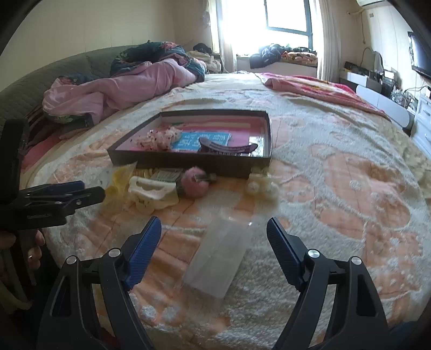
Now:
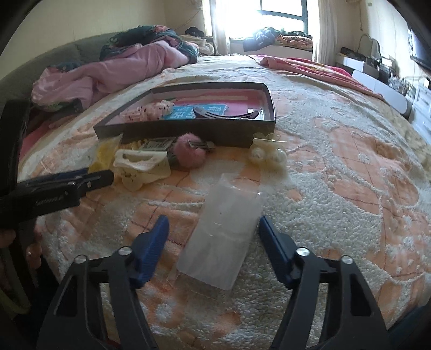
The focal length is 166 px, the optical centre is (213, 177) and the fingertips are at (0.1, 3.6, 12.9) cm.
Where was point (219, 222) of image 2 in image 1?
[216, 247]
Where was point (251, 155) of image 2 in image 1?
[247, 188]
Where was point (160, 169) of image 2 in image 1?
[169, 197]
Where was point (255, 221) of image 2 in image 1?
[245, 246]
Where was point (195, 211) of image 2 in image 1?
[198, 236]
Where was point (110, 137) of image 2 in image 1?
[125, 164]
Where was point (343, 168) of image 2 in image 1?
[331, 197]
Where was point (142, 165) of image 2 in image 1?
[154, 195]
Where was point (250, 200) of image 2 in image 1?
[243, 229]
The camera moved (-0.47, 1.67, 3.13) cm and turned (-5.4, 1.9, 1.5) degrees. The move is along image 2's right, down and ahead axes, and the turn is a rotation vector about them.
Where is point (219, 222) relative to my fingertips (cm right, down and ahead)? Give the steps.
Match in image 1: (216, 247)
Lens distortion: small
With the camera's turn undone = (216, 247) rotated by (5.4, -1.9, -1.5) degrees = (212, 229)
Disparity in x = 212 − 219 = -7 px, too small to triangulate
Depth ≈ 12.0 cm
Right of the camera ≈ 0.4 cm
Down from the camera ≈ 3.4 cm
From the fingertips = (right, down, depth) − fingertips = (0.4, 3.4, 12.0) − (0.1, 3.6, 12.9) = (0.3, -0.2, -0.9) cm
Is that point where the fingertips would close? yes
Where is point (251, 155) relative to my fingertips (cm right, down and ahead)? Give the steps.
Match in image 1: (247, 188)
Lens distortion: too large to triangulate
Depth ≈ 17.6 cm
Right of the camera = (x − centre x) × depth ÷ focal length = (251 − 213) × 17.6 ÷ 166 = 4.0 cm
Down from the camera = (y − centre y) × depth ÷ focal length = (155 − 177) × 17.6 ÷ 166 = -2.3 cm
From the fingertips = (right, down, depth) − fingertips = (4.0, -2.3, 17.6) − (0.1, 3.6, 12.9) = (3.9, -5.9, 4.7) cm
Is that point where the fingertips would close? no
